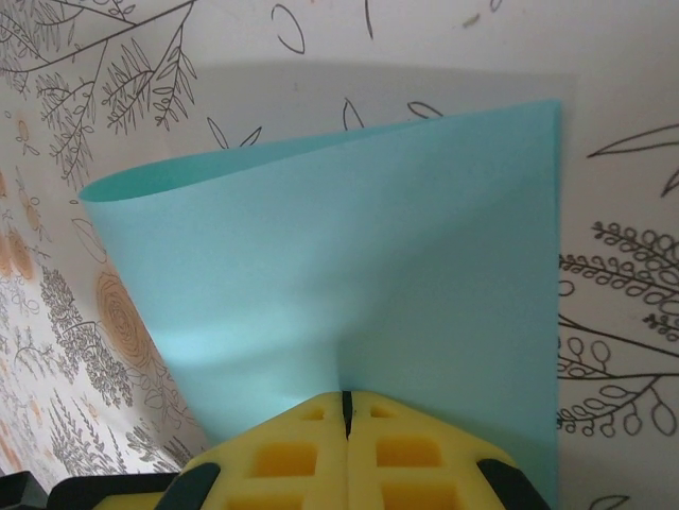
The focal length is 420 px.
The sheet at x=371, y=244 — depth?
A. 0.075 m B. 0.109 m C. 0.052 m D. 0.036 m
A.
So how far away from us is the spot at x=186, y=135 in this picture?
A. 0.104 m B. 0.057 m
A.
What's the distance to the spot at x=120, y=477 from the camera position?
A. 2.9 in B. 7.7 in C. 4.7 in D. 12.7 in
C.
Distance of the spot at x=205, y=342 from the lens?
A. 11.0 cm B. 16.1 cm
A.
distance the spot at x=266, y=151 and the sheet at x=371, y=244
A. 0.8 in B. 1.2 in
B.
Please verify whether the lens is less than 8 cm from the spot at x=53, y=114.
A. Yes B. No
B.
